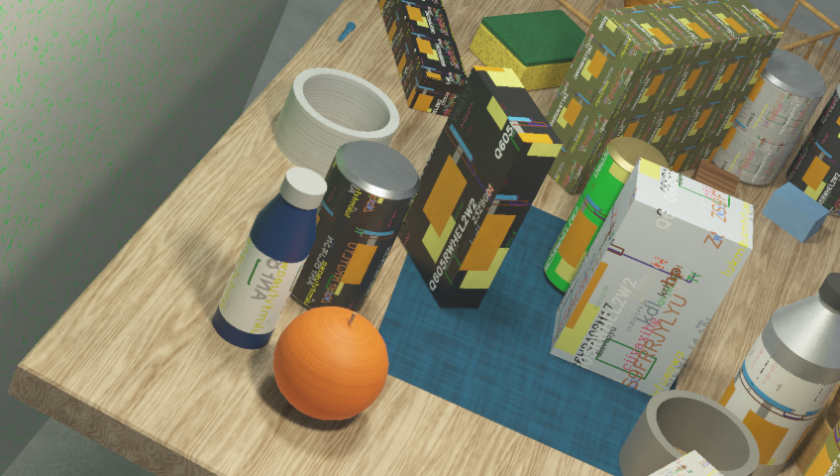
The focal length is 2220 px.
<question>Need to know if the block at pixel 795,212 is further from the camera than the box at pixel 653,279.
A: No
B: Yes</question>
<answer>B</answer>
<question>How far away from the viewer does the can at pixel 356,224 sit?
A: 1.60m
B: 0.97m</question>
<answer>A</answer>
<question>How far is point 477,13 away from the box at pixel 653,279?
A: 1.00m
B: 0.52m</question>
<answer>B</answer>
